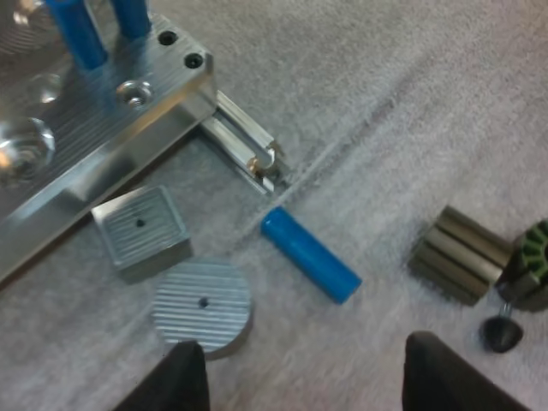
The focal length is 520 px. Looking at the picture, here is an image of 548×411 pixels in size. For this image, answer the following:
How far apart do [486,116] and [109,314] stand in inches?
10.32

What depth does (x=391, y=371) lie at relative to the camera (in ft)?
0.909

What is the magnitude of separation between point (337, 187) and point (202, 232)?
0.087m

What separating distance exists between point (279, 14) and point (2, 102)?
0.639ft

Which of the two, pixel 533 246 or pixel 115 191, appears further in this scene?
pixel 115 191

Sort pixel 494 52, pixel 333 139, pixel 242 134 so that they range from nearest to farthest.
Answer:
pixel 242 134 < pixel 333 139 < pixel 494 52

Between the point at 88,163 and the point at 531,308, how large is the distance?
244 millimetres

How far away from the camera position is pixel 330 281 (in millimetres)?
282

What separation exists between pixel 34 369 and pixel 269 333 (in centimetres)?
12.3

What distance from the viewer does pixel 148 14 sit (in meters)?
0.290

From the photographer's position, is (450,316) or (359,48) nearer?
(450,316)

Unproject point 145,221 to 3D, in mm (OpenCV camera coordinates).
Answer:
(-74, 3, 278)

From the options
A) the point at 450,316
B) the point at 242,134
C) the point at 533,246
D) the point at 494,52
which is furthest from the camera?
the point at 494,52

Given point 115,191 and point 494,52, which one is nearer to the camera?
point 115,191

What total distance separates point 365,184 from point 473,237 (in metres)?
0.077

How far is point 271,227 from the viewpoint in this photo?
295 mm

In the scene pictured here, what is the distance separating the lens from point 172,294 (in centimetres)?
26.3

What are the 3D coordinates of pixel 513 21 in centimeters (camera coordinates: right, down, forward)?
(16.2, -13.7, 37.3)

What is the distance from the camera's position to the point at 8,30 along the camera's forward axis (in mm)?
293

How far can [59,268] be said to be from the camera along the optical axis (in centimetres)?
29.7

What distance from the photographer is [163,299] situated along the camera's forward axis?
0.262 meters

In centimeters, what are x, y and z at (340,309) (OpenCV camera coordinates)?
(3.1, 5.3, 29.0)

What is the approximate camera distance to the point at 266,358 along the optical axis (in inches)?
10.97
